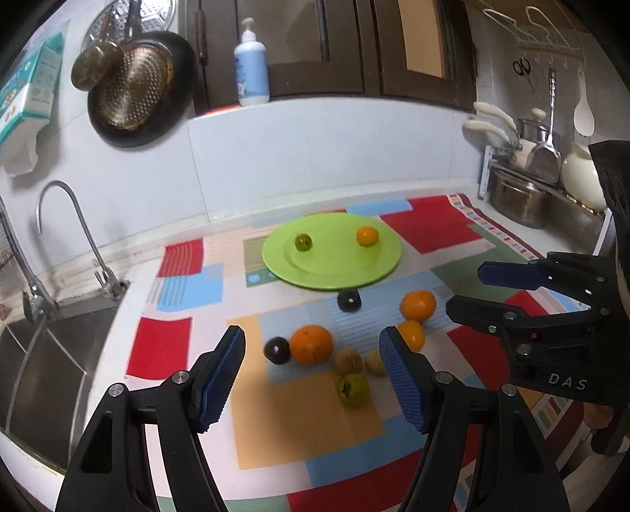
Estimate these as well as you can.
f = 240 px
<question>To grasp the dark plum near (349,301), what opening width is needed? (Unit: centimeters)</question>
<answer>2.8 cm</answer>
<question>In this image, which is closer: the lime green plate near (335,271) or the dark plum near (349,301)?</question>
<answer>the dark plum</answer>
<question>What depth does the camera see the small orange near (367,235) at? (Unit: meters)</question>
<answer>0.377 m</answer>
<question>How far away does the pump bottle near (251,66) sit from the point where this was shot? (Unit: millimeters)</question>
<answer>307 mm</answer>
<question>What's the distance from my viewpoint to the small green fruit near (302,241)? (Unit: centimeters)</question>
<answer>38.0 cm</answer>
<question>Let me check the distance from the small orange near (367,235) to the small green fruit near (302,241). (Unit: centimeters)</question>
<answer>10.3 cm</answer>
